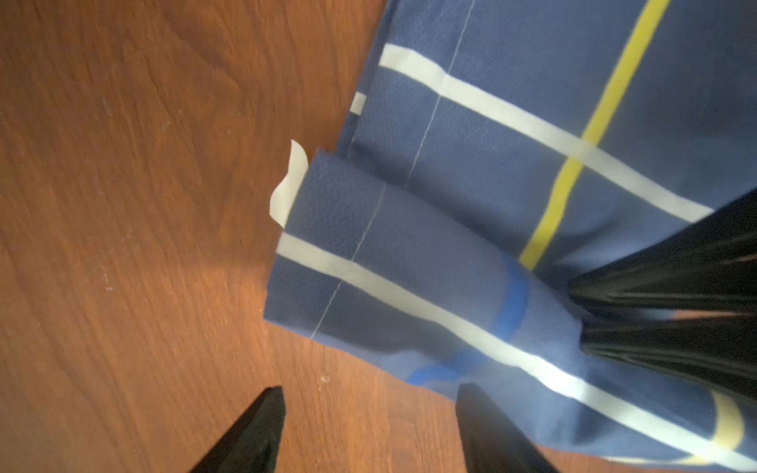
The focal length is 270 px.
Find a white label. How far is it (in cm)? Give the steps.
Position in the image: (289, 183)
Endpoints: (275, 221), (302, 147)
Apparent span = sqrt((302 - 275)**2 + (221 - 147)**2) = 79 px
True span ~ 3.8 cm
Distance = focal length * true span / apparent span = 270 * 3.8 / 79 = 13.0 cm
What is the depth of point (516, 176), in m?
0.124
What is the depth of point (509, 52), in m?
0.113
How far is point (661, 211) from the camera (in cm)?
12.9
